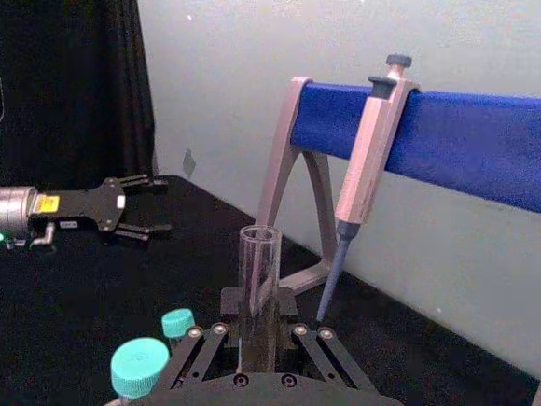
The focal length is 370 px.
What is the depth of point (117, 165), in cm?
105.9
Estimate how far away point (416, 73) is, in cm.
39.9
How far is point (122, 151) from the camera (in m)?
1.026
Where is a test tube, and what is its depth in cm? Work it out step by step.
Pixel: (259, 316)
Opposite edges: (242, 298), (276, 299)
Size in pixels = sqrt((276 - 242)^2 + (299 - 298)^2) = 34 px
True size ≈ 1.3 cm
Distance = focal length * true size / size in pixels = 370 * 1.3 / 34 = 14.1 cm
